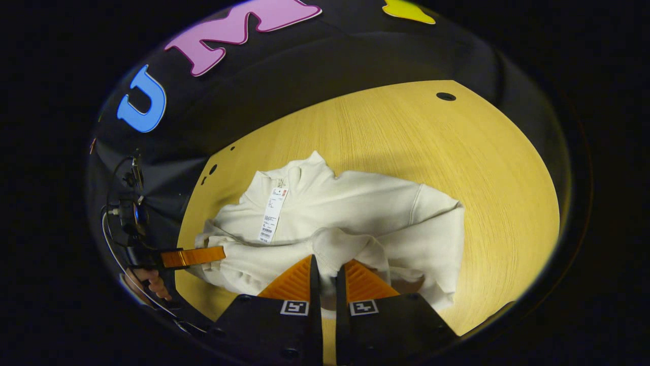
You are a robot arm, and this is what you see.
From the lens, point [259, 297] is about 0.064 m away.
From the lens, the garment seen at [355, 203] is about 0.227 m away.
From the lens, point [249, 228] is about 0.285 m away.
